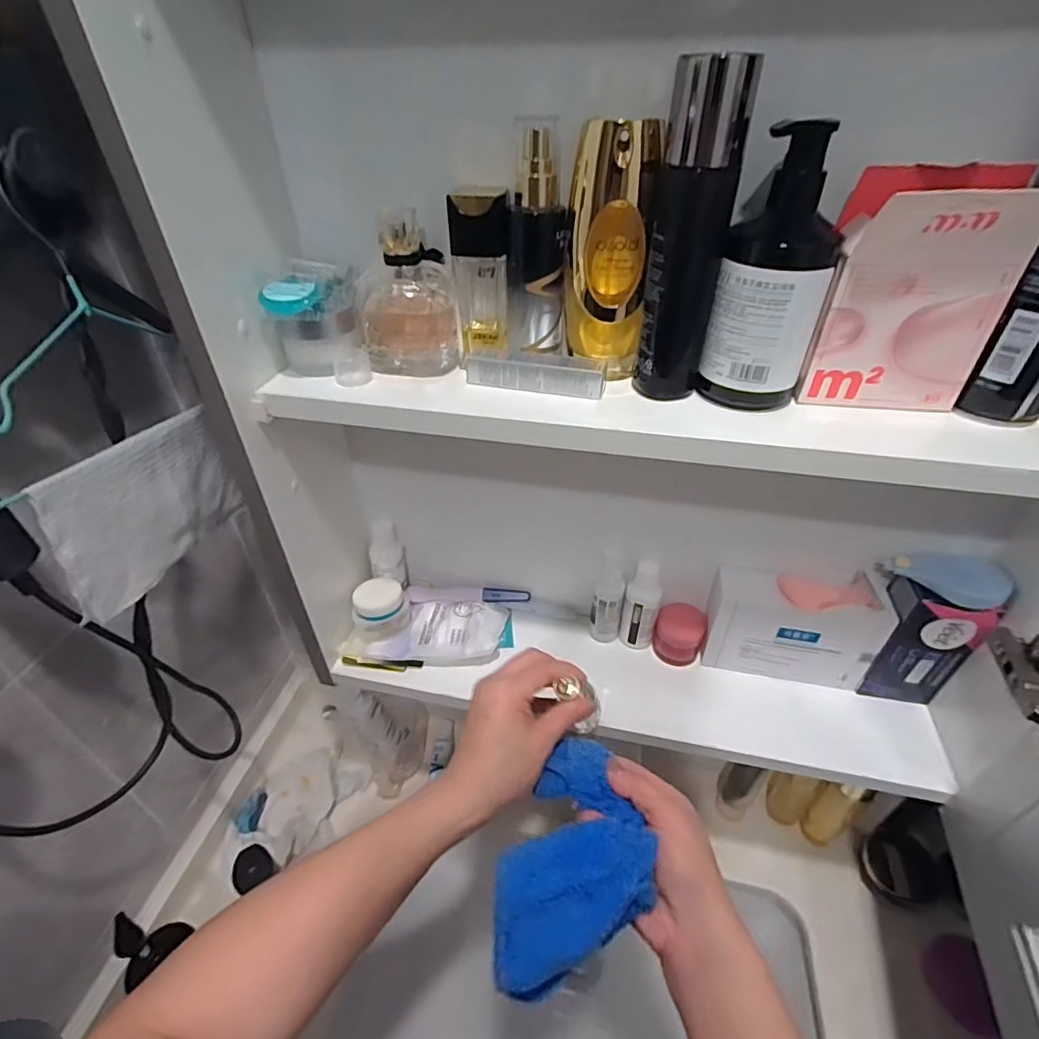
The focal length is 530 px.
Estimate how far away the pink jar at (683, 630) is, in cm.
53.1
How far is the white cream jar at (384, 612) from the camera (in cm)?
54.7
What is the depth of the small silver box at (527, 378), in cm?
36.7
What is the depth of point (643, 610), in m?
0.508
